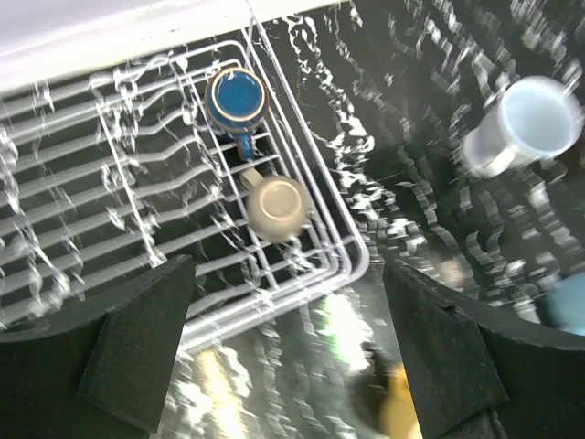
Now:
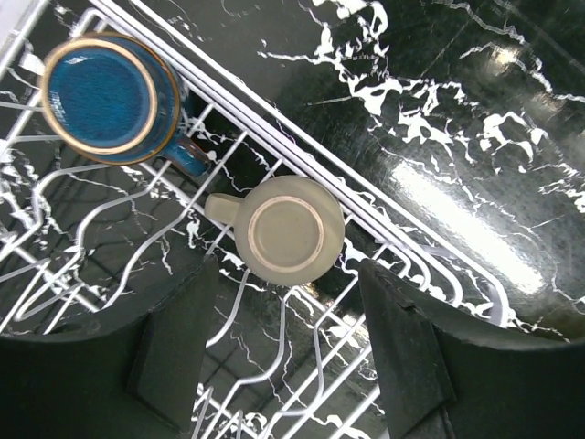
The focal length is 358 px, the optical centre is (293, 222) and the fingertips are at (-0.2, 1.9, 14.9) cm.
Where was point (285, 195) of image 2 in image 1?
[289, 183]
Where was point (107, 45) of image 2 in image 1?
[256, 79]
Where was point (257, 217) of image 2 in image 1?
[271, 185]
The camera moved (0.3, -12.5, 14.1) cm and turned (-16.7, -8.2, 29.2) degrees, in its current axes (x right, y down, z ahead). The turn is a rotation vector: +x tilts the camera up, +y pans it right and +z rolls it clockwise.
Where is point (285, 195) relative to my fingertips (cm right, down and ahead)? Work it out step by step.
Match in image 1: (289, 183)
Lens distortion: small
Corrected for the turn = (289, 183) rotated by (16.7, 8.2, -29.2) degrees = (292, 69)
Shift in y = 69 − 195 = -126 px
Pixels from centre = 69 − 222 = -153 px
Depth = (focal length × move down − pixels from centre × move ahead) / shift = (358 × (-12.5) − (-153) × 14.1) / (-126) = (-4475 − (-2157.3)) / (-126) = -2317.7 / (-126) = 18.4 cm
Right of the camera = (x − centre x) × depth / focal length = (285 − 293) × 18.4 / 358 = -0.4 cm
Down from the camera = (y − centre y) × depth / focal length = (195 − 222) × 18.4 / 358 = -1.4 cm
Offset = (right, down, depth) − fingertips = (-0.4, -1.4, 18.4) − (-0.2, 1.9, 14.9) = (-0.2, -3.3, 3.5) cm
Is that point where the fingertips would close? no
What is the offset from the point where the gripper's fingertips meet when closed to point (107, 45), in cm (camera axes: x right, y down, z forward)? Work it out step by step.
Match in image 1: (256, 79)
Lens distortion: small
Corrected for the turn = (256, 79) rotated by (16.7, 8.2, -29.2) degrees = (200, -21)
Shift in x = 200 − 107 = 93 px
Pixels from centre = 200 − 293 = -93 px
Depth = (focal length × move right − pixels from centre × move ahead) / shift = (358 × 0.3 − (-93) × 14.1) / 93 = (107.4 − (-1311.3)) / 93 = 1418.7 / 93 = 15.3 cm
Right of the camera ≈ -8.1 cm
Down from the camera ≈ -7.7 cm
Offset = (right, down, depth) − fingertips = (-8.1, -7.7, 15.3) − (-0.2, 1.9, 14.9) = (-7.9, -9.6, 0.4) cm
Is that point where the fingertips would close? no
